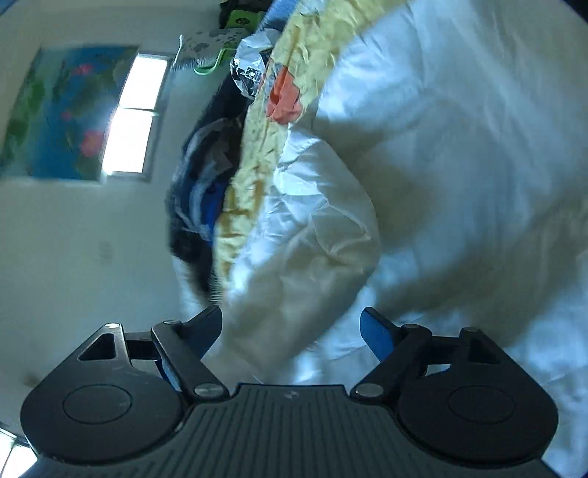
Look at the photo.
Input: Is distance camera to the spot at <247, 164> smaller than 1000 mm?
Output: Yes.
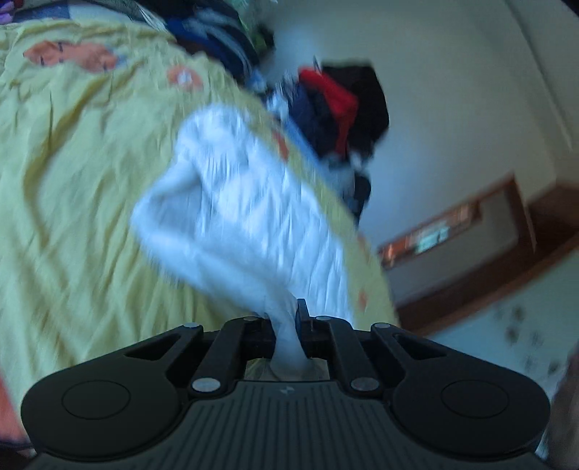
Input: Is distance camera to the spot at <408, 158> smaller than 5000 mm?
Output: Yes.
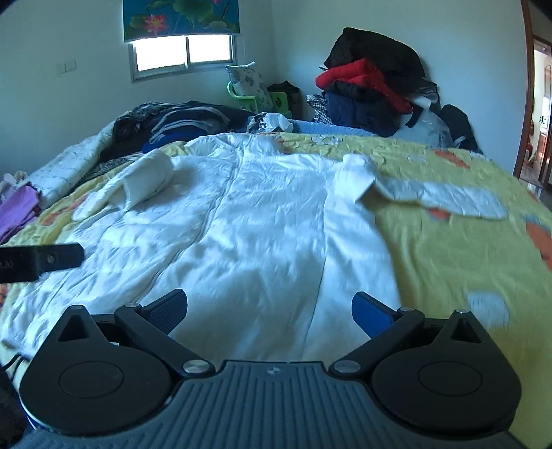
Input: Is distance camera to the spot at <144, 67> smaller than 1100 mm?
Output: No.
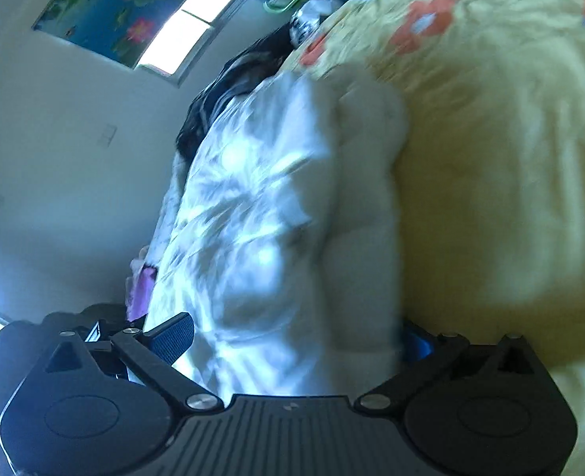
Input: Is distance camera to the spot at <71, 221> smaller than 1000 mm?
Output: No.
